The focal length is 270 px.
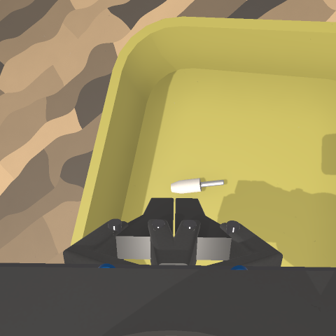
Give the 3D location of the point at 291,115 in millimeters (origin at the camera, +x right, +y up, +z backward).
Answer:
(95, 41, -201)

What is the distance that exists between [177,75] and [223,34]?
6.2cm

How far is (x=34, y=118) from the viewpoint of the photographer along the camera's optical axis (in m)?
0.261

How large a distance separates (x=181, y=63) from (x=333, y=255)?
0.184 meters

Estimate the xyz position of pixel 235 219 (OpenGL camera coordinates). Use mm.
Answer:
(51, -39, -199)

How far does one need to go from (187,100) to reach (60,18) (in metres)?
0.164

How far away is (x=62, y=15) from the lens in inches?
10.77

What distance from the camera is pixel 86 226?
6.72 inches

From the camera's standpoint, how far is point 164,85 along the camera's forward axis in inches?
9.08

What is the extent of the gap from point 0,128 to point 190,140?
191 millimetres

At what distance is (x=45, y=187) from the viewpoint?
0.808 ft

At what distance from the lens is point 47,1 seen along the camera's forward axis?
28.1 centimetres

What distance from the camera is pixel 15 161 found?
0.847 ft

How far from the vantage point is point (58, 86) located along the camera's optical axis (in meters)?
0.261

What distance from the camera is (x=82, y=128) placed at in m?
0.247

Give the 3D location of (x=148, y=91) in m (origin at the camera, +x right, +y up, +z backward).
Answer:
(-0.017, 0.065, -0.227)
